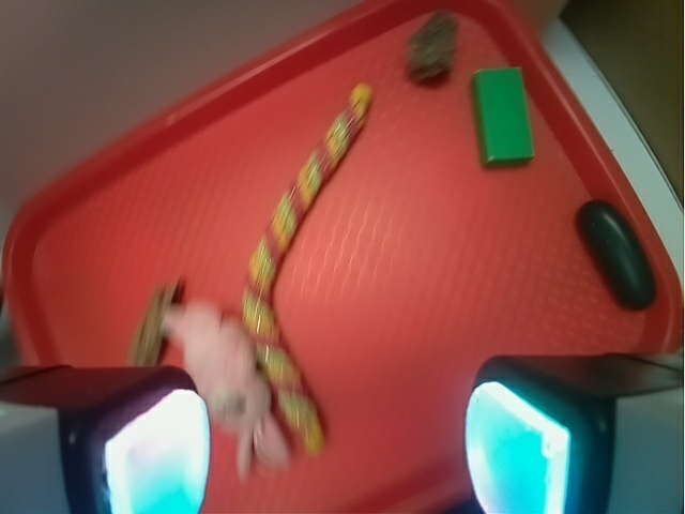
- What is the depth value of pixel x=124, y=216 in cm? Digits only.
= 24.8
- Less than 43 cm from the camera: is that where pixel x=474, y=90 is?
= yes
- Compute the depth difference, pixel x=155, y=148 minus pixel x=303, y=435. [cm] Digits only.
= 4.2
- Would you say pixel x=156, y=307 lies more than 40 cm from where the camera is?
= no
- Tell me how far into the scene pixel x=188, y=257 sits, measured from the camera. [cm] Digits only.
= 24.0
- How much distance separates the camera from pixel x=569, y=67 in cm? Digits only.
= 23.1
